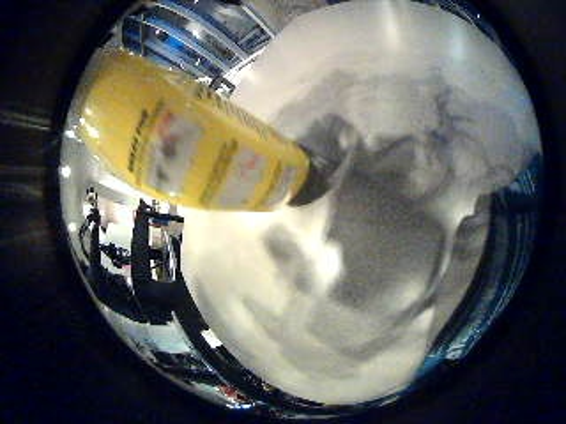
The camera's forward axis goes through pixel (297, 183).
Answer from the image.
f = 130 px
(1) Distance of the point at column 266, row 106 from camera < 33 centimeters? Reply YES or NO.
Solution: YES
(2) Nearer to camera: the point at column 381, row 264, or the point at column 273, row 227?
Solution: The point at column 381, row 264.
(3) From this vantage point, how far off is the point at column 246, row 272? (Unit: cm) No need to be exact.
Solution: I'd estimate 11 centimeters.
